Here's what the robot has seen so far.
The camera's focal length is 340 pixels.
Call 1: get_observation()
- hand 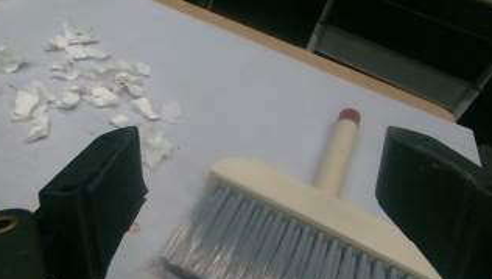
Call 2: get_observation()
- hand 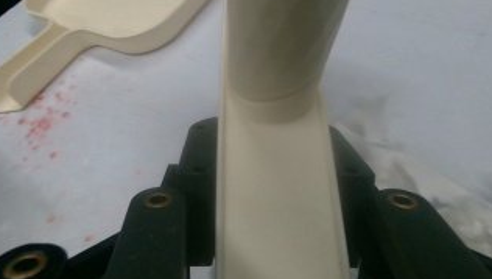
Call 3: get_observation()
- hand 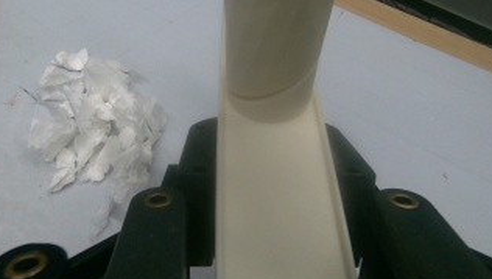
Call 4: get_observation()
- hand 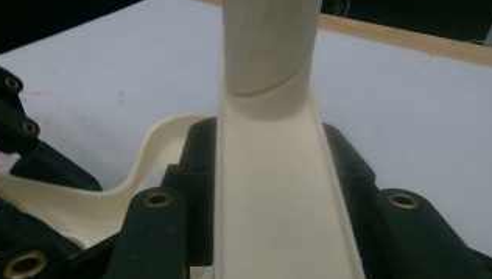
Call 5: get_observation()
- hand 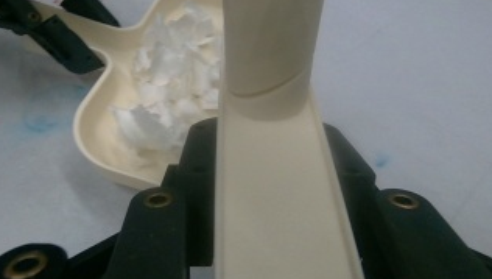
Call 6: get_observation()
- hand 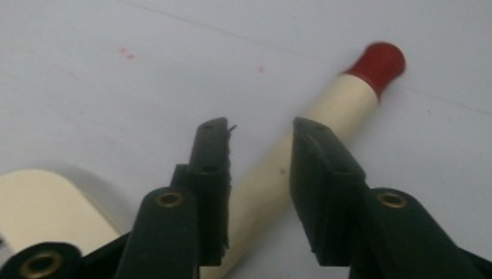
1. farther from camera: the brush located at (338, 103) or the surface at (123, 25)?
surface at (123, 25)
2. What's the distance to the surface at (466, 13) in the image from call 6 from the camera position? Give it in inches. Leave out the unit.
8
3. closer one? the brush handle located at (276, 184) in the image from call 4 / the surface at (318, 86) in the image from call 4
brush handle located at (276, 184) in the image from call 4
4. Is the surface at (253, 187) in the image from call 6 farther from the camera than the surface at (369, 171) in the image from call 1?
No
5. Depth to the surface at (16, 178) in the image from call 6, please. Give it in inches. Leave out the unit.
6
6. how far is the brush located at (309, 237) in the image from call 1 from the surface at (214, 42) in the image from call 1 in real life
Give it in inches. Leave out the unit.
12
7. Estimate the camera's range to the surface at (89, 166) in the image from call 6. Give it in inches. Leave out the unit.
6
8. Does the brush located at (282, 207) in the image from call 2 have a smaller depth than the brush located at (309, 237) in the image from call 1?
Yes
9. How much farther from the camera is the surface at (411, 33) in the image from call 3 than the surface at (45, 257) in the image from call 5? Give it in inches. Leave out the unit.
13
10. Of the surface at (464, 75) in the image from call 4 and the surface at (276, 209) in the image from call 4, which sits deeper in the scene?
surface at (464, 75) in the image from call 4
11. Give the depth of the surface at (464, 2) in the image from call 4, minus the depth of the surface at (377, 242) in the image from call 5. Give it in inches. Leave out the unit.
52
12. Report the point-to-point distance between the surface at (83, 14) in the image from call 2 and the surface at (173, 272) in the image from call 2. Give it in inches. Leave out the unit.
12
